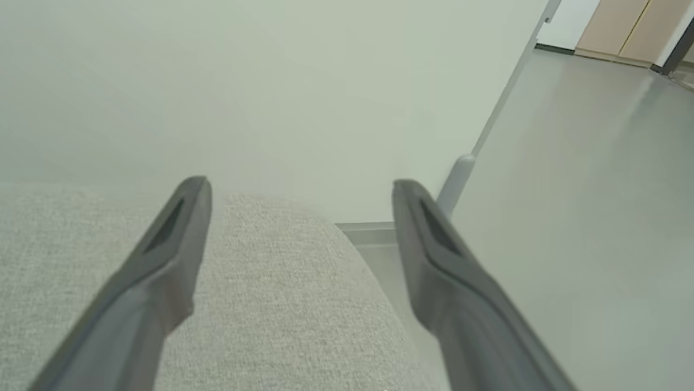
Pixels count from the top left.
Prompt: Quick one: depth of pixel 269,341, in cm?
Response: About 28.0 centimeters from the camera.

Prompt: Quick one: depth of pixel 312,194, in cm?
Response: About 76.9 centimeters from the camera.

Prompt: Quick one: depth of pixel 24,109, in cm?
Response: About 50.6 centimeters from the camera.

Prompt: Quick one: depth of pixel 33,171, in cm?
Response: About 55.7 centimeters from the camera.

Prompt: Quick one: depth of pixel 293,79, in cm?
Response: About 63.2 centimeters from the camera.

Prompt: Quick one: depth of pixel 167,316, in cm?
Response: About 8.2 centimeters from the camera.

